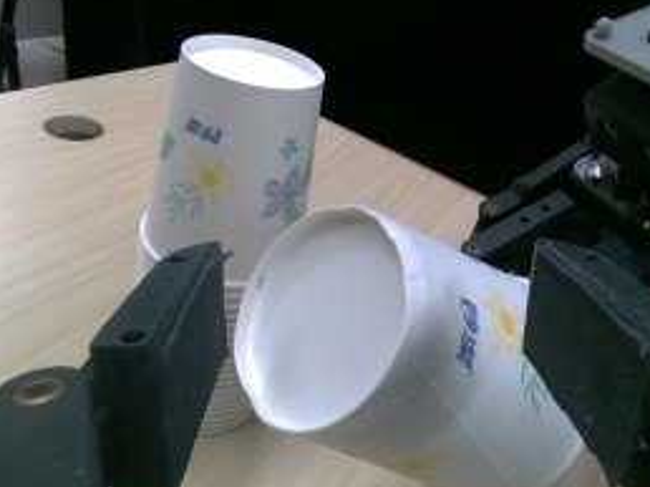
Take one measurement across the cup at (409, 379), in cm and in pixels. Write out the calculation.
Physical size ≈ 6.2 cm
Endpoints: (376, 465), (459, 253)
Size in pixels = √((459 - 376)² + (465 - 253)²) = 228 px
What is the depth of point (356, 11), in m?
1.150
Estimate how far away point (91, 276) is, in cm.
34.4
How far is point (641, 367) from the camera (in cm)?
7.0
